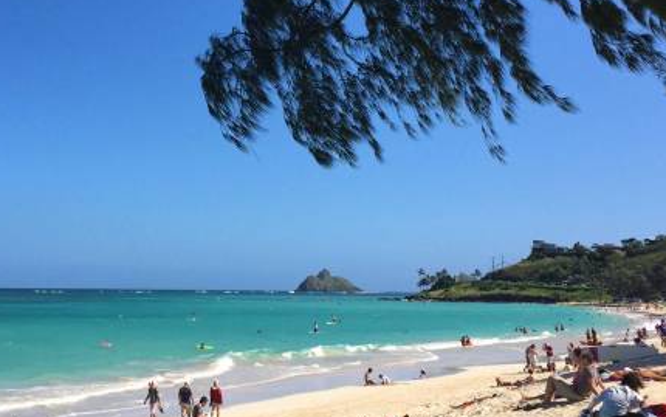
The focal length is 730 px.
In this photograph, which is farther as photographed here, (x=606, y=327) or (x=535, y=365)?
(x=606, y=327)

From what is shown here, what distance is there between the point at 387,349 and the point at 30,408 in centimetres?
2852

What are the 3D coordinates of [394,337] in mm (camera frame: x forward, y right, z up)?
(63368, 5079, -10902)

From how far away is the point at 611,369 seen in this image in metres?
22.3

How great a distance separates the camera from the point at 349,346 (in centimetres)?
5149

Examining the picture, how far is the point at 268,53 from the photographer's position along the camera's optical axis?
681 cm

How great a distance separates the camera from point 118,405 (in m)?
24.7

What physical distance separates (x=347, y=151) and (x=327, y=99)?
21.1 inches

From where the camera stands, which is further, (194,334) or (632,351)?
(194,334)

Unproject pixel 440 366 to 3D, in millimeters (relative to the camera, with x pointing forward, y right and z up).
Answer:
(37164, 5251, -7799)

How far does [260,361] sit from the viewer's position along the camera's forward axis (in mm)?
40532

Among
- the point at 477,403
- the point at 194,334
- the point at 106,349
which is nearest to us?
the point at 477,403

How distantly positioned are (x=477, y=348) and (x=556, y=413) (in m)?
37.4

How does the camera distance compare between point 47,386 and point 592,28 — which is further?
point 47,386

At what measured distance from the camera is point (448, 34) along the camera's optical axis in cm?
688

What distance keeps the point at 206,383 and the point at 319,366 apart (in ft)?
30.1

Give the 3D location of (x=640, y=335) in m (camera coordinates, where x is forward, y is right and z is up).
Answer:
(38.21, 15.23, -6.28)

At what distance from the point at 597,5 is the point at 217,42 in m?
3.54

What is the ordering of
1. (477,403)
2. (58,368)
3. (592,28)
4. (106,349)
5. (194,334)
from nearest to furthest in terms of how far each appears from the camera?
(592,28), (477,403), (58,368), (106,349), (194,334)

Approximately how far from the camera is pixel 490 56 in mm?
7049

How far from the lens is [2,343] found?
4983cm

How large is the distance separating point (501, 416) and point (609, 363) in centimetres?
1197

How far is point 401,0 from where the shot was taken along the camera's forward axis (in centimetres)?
679
